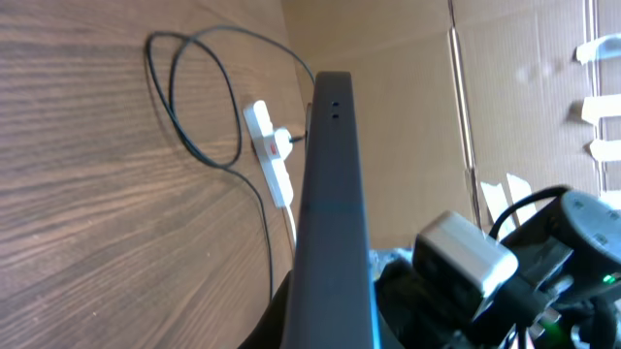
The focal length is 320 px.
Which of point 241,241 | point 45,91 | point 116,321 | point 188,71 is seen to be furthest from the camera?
point 241,241

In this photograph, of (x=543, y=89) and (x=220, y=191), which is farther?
(x=543, y=89)

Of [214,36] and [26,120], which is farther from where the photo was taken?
[214,36]

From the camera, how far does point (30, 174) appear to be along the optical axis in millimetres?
222

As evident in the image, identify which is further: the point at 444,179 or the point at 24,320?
the point at 444,179

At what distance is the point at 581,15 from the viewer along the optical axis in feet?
2.43

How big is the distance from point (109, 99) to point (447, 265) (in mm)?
315

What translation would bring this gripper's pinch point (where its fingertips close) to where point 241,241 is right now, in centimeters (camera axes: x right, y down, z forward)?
(-10.6, 6.8, 38.7)

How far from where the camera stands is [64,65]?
0.26 m

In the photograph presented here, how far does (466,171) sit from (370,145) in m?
0.28

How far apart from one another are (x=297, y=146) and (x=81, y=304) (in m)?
0.62

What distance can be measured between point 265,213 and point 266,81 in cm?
30.0

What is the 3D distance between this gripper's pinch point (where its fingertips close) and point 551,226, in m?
0.19

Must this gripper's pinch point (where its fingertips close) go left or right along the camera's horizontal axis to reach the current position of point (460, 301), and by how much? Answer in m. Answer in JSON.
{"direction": "right", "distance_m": 0.078}

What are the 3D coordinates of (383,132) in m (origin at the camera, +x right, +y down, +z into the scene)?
(0.212, -0.126, 0.920)

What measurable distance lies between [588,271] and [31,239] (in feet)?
1.18

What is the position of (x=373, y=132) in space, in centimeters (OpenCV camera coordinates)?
(18.2, -12.7, 92.8)

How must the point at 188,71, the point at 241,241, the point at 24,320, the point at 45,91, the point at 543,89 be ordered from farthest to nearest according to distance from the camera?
the point at 543,89 → the point at 241,241 → the point at 188,71 → the point at 45,91 → the point at 24,320

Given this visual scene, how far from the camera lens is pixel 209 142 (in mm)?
444

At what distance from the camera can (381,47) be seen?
2.841 feet

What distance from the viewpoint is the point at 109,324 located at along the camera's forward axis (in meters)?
0.26

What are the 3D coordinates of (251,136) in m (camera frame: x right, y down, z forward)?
(-0.107, -0.071, 0.572)

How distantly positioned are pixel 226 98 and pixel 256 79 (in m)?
0.15

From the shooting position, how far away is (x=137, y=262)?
29.7cm

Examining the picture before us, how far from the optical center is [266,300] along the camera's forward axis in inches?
20.90

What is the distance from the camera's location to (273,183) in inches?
23.94

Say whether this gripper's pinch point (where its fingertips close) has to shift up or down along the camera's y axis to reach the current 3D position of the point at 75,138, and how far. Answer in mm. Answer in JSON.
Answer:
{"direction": "up", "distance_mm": 64}
